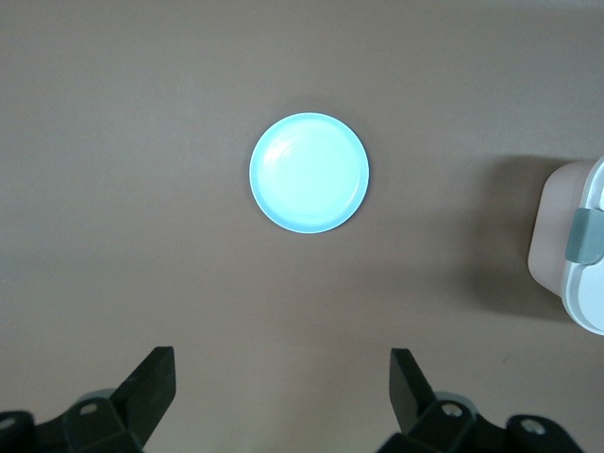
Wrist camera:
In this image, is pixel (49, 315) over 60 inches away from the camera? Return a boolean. false
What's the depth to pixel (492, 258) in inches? 23.2 inches or so.
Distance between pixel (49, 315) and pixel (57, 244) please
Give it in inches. It's about 5.2 inches.
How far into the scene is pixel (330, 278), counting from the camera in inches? I'd estimate 24.0 inches.
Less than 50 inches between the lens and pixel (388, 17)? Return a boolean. true
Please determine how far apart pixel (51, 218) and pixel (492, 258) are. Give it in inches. Best guess: 29.2 inches.
